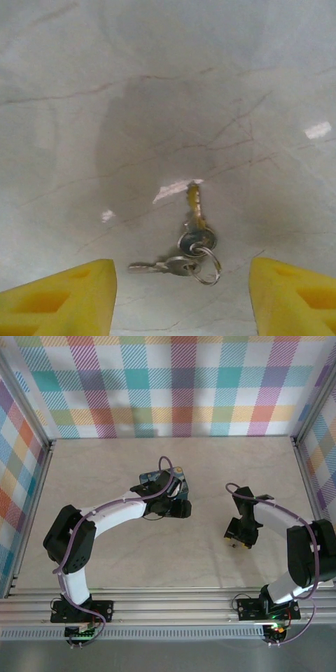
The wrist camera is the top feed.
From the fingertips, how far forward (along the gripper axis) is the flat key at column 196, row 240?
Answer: 0.011 meters.
